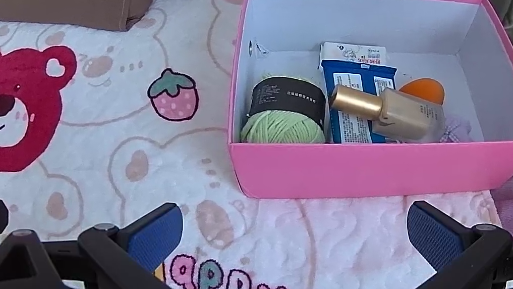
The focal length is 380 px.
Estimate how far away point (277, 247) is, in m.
0.338
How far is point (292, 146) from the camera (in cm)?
28.7
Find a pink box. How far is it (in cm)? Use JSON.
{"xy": [448, 37], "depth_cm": 45.7}
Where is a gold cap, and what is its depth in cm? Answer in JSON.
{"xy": [349, 101], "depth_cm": 34.0}
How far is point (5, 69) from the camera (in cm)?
45.3
